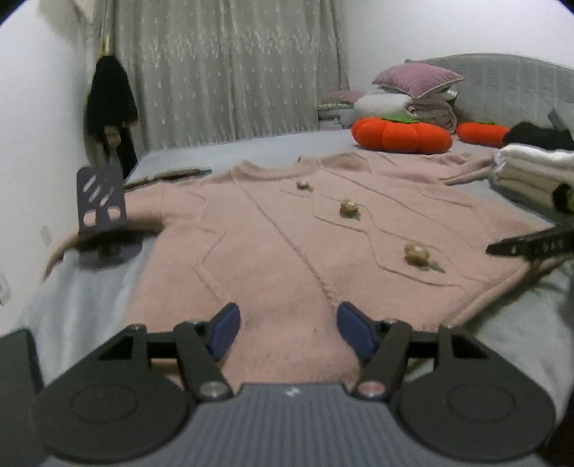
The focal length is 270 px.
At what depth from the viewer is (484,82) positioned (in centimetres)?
108.8

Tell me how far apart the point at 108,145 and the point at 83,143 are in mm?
256

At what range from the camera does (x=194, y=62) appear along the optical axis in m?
1.952

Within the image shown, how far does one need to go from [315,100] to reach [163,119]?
1.593 metres

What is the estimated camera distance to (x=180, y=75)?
76.90 inches

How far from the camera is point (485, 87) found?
1.092 metres

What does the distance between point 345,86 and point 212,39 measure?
1.587m

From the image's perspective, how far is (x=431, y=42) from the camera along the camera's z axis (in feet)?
4.942

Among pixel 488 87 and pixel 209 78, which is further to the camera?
pixel 209 78

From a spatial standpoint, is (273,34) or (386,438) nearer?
(386,438)

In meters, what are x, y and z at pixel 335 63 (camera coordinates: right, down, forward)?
(0.505, -2.109, 2.520)

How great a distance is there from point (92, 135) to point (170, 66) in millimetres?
960

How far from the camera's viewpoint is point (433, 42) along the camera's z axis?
1492 millimetres

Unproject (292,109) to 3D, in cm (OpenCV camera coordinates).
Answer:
(0.9, -143.2, 253.7)

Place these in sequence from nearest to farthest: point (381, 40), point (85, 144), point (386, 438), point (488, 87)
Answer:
1. point (386, 438)
2. point (488, 87)
3. point (85, 144)
4. point (381, 40)

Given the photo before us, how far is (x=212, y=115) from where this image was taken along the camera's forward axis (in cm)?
225.2

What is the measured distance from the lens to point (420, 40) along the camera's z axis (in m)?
1.591

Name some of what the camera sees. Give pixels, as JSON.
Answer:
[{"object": "small dark stand", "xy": [100, 199]}, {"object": "pink knit sweater", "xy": [287, 230]}, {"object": "hanger", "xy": [169, 176]}]
